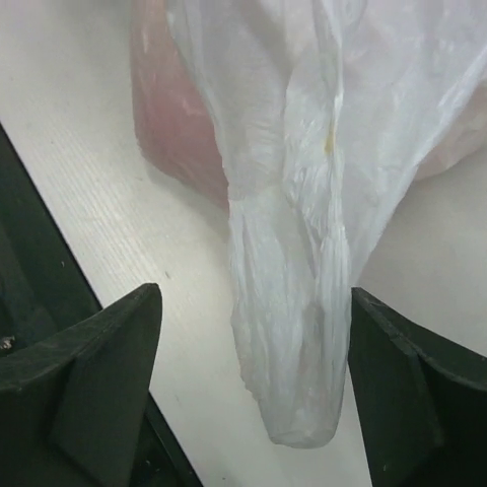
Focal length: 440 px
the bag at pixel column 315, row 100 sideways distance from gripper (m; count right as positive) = 0.024
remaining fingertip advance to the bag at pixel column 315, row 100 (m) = 0.062
